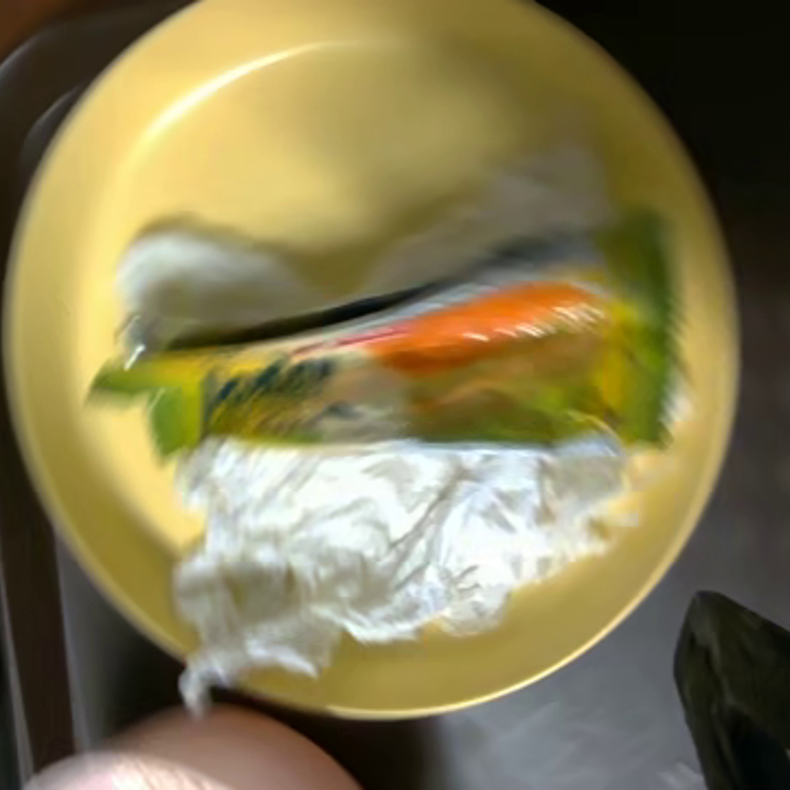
Which way and how far, horizontally and vertically, to line the fingers up with the yellow plate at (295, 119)?
Answer:
0.6 cm left and 5.9 cm up, then it's aligned.
What is the remaining forward travel for the fingers to reach the yellow plate?
Answer:
12.9 cm in the pointing direction.
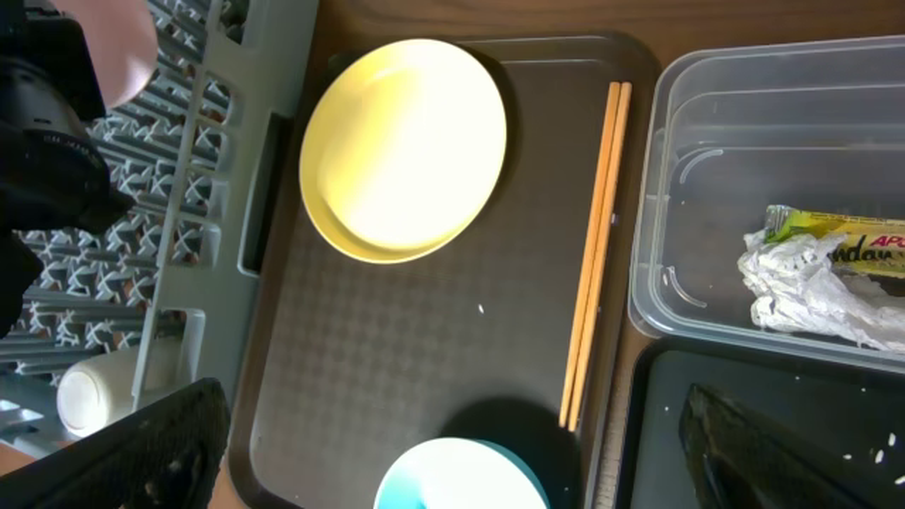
Which way and how far, horizontally and vertically, to line the fingers up with the chopstick at (614, 139)?
Answer:
11.3 cm right and 1.1 cm up, then it's aligned.
What is the remaining forward travel for the fingers to reach the chopstick at (614, 139)?
Answer:
25.0 cm in the pointing direction.
